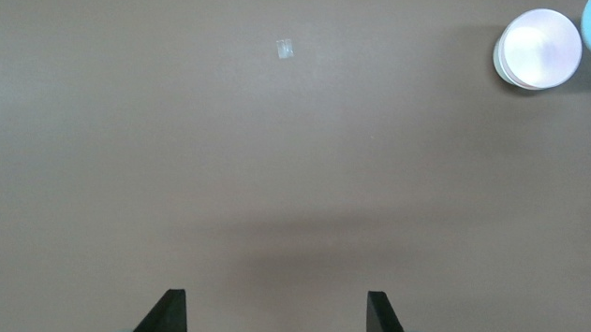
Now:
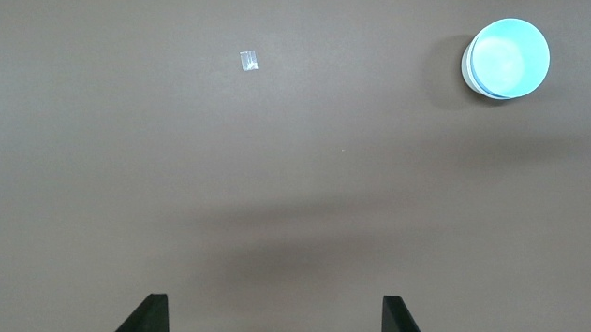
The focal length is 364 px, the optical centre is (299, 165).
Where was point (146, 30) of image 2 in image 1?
[190, 19]
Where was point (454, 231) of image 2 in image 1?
[481, 220]
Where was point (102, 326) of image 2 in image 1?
[139, 297]
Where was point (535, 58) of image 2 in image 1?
[566, 48]
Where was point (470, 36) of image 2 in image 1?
[502, 26]
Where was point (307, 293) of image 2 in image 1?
[333, 274]
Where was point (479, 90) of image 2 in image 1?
[510, 80]
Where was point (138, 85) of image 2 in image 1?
[181, 71]
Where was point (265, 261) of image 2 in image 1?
[294, 241]
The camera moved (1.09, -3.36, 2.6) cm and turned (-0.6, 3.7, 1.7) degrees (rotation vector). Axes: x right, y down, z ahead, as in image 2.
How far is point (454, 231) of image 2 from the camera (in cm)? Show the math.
Match in image 1: (481, 220)
Lens distortion: small
With the camera's turn undone = (481, 220) rotated by (0.6, -3.7, -1.7) degrees = (454, 210)
Disparity in y = 210 - 231 = -21 px
Pixels from centre = 210 - 165 = 45 px
Depth = (focal length · move down - pixels from centre · move ahead) / disparity = (364 · (-3.36) - 45 · 2.6) / (-21) = (-1223.04 - 117) / (-21) = -1340.04 / (-21) = 63.8 cm
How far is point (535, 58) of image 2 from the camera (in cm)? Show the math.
Match in image 1: (566, 48)
Lens distortion: small
With the camera's turn undone = (566, 48) rotated by (0.6, -3.7, -1.7) degrees = (529, 42)
Disparity in y = 42 - 58 = -16 px
Pixels from centre = 42 - 165 = -123 px
Depth = (focal length · move down - pixels from centre · move ahead) / disparity = (364 · (-3.36) - (-123) · 2.6) / (-16) = (-1223.04 - (-319.8)) / (-16) = -903.24 / (-16) = 56.5 cm
